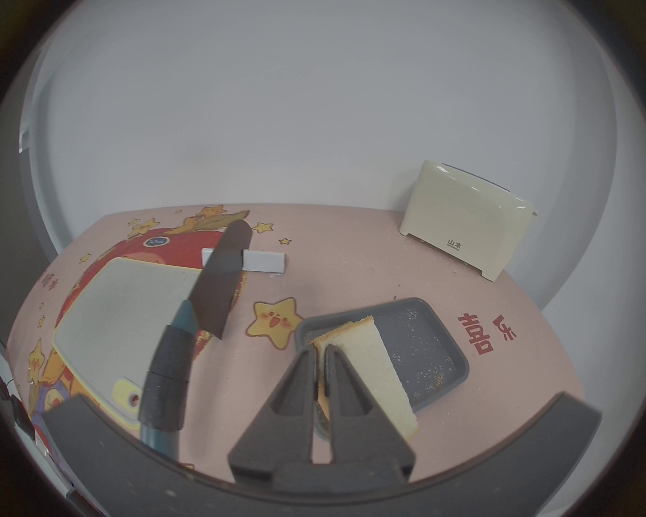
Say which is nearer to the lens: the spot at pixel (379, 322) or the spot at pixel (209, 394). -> The spot at pixel (209, 394).
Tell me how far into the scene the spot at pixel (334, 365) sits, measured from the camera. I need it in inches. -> Approx. 2.9 in.
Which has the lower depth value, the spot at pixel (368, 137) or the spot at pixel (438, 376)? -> The spot at pixel (438, 376).
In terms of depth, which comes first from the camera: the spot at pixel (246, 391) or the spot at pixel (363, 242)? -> The spot at pixel (246, 391).
